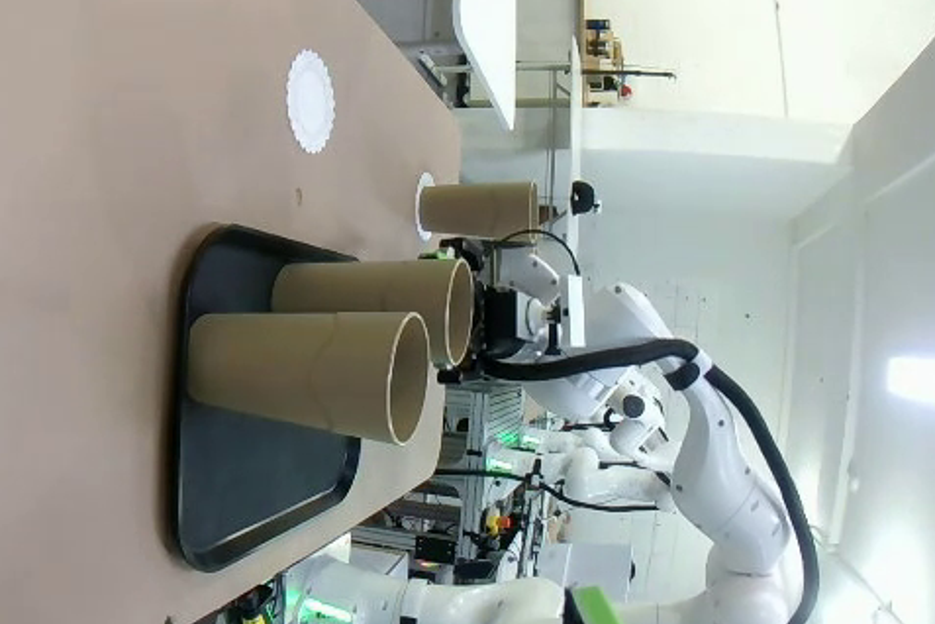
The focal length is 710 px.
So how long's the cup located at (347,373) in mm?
168
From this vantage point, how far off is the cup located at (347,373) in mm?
427
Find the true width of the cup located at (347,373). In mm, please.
71
